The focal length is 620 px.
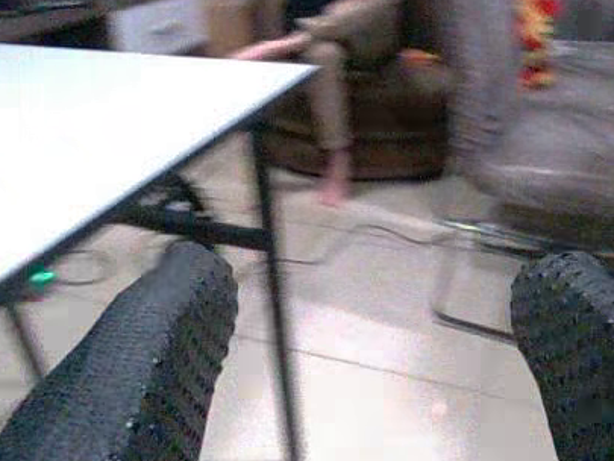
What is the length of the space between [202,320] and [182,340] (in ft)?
0.036

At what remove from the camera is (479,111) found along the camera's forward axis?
1139mm

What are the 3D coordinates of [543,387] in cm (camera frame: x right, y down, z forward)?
(3.7, 2.4, 9.4)

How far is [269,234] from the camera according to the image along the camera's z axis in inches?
32.62

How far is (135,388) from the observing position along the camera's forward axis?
0.063 metres

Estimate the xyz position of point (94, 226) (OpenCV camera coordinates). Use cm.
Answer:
(-15.2, -0.3, 44.7)

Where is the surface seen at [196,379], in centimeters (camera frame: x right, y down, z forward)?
(-1.4, 2.0, 8.2)

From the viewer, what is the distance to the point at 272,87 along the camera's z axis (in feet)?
2.351

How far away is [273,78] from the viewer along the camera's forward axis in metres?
0.749

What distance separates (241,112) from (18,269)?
30.7 cm

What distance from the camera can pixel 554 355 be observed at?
0.294 ft

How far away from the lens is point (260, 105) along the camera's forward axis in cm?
67.1

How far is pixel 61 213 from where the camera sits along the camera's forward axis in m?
0.441

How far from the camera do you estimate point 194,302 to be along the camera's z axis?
0.274 ft

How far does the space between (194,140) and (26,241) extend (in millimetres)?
191

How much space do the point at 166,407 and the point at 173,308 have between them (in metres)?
0.013
